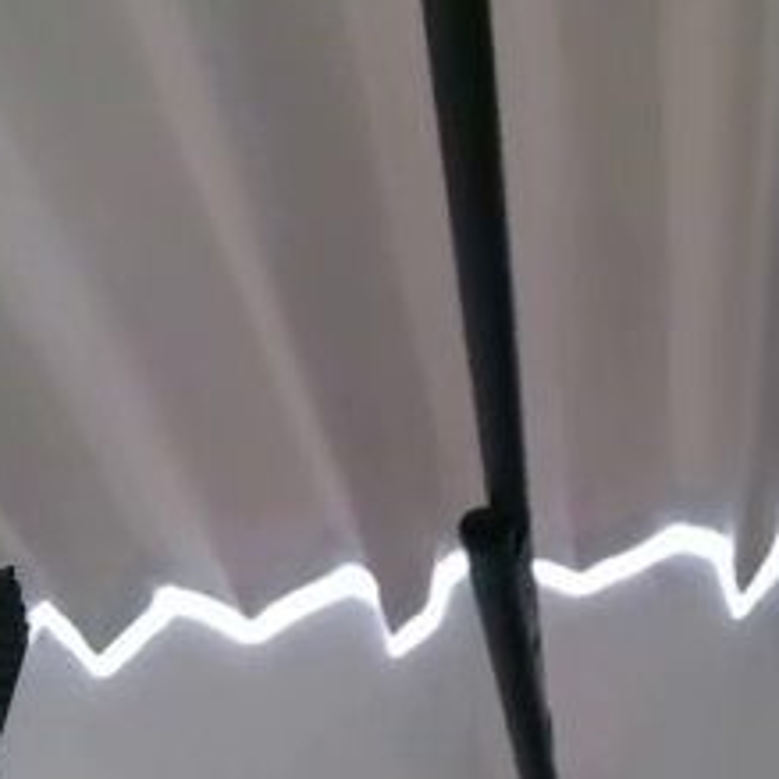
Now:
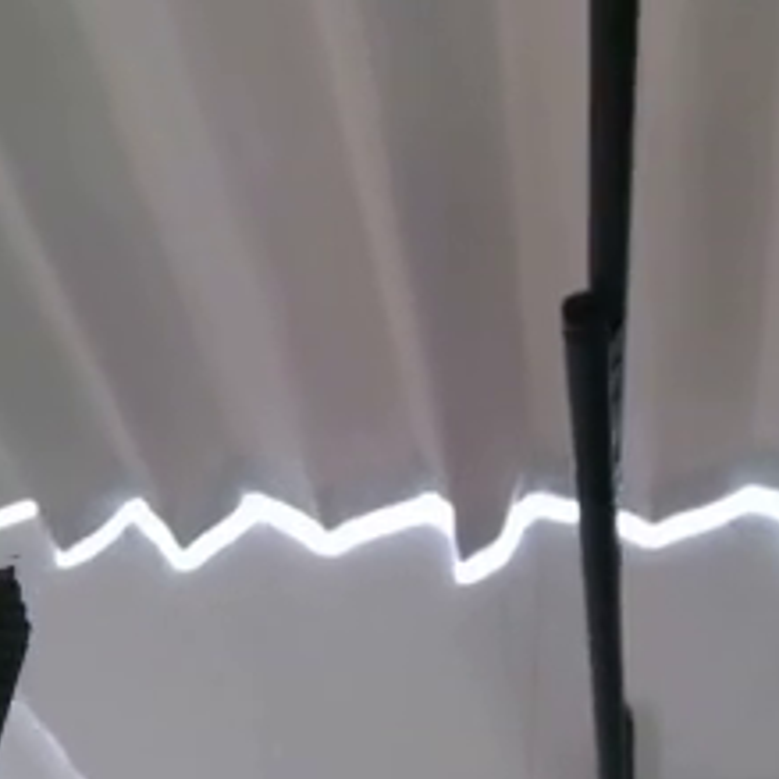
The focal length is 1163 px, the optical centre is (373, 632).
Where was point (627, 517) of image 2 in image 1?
[551, 574]
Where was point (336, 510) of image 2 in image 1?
[254, 595]
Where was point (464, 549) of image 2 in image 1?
[392, 619]
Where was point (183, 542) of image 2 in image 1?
[97, 647]
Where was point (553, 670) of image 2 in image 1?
[492, 750]
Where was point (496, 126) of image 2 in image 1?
[371, 211]
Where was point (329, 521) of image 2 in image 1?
[248, 607]
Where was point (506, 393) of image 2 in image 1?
[415, 465]
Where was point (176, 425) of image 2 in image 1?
[73, 527]
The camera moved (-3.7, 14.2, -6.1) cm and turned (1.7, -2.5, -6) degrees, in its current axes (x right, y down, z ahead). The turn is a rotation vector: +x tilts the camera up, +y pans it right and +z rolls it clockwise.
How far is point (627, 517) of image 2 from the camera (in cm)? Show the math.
Match in image 1: (551, 574)
Lens distortion: small
Corrected for the turn = (551, 574) rotated by (-1.7, 2.5, 6) degrees = (606, 630)
Parallax in y = 630 − 517 = 113 px
Pixels from centre = 630 − 632 = -2 px
Depth = (focal length × move down − pixels from centre × move ahead) ÷ parallax = (1163 × 14.2 − (-2) × (-6.1)) ÷ 113 = (16514.6 − 12.2) ÷ 113 = 16502.4 ÷ 113 = 146.0 cm
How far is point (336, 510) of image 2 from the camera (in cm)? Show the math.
Match in image 1: (254, 595)
Lens distortion: small
Corrected for the turn = (254, 595) rotated by (-1.7, 2.5, 6) degrees = (308, 620)
Parallax in y = 620 − 510 = 110 px
Pixels from centre = 620 − 632 = -12 px
Depth = (focal length × move down − pixels from centre × move ahead) ÷ parallax = (1163 × 14.2 − (-12) × (-6.1)) ÷ 110 = (16514.6 − 73.2) ÷ 110 = 16441.4 ÷ 110 = 149.5 cm
